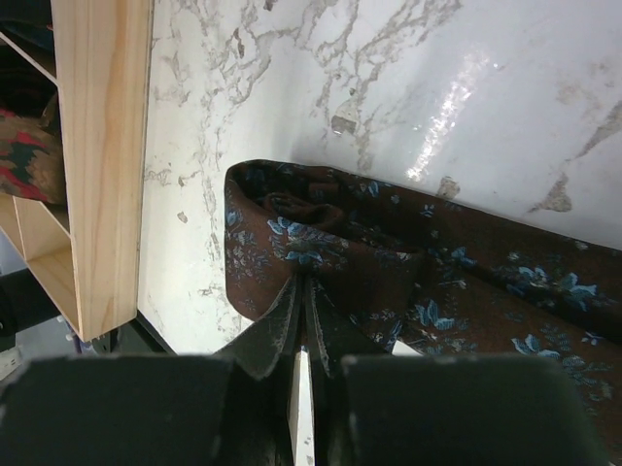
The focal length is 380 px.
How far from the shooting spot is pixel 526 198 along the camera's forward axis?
0.122 m

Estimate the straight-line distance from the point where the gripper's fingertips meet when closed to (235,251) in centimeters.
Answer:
3.2

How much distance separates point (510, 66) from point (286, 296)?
3.89 inches

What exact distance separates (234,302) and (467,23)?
137 mm

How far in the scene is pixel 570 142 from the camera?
0.110m

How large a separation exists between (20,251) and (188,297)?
214mm

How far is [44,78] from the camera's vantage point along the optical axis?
0.883ft

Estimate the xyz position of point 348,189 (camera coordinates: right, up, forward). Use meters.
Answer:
(0.016, 0.019, 0.159)

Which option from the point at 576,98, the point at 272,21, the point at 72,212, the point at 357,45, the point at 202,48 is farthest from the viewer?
the point at 72,212

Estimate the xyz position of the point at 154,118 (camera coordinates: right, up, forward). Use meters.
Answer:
(-0.100, 0.074, 0.243)

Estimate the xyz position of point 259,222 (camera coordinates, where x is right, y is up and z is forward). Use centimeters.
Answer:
(-1.8, 0.4, 13.9)

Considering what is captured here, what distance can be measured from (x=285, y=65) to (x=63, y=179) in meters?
0.181

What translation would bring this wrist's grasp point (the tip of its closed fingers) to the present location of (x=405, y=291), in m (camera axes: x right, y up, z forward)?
(0.036, 0.000, -0.014)

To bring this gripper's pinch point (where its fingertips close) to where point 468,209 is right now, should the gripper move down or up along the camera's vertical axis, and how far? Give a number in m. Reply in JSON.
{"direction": "up", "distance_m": 0.029}

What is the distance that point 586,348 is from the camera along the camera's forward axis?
11.3cm

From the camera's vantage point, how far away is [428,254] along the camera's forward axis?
0.470ft

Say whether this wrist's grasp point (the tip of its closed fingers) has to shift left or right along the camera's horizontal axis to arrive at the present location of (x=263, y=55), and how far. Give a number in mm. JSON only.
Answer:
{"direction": "left", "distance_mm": 19}

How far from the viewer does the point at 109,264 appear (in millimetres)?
296

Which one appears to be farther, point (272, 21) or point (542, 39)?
point (272, 21)

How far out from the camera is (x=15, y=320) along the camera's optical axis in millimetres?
378

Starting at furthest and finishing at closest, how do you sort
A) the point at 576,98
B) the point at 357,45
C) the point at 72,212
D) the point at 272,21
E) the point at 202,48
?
the point at 72,212
the point at 202,48
the point at 272,21
the point at 357,45
the point at 576,98

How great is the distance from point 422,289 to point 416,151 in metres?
0.052

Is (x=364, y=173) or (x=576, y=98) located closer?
(x=576, y=98)

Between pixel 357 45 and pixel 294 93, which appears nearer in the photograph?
pixel 357 45

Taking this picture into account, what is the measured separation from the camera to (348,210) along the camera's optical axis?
0.161m

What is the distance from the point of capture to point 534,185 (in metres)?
0.120

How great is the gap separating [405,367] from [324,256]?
0.098 meters
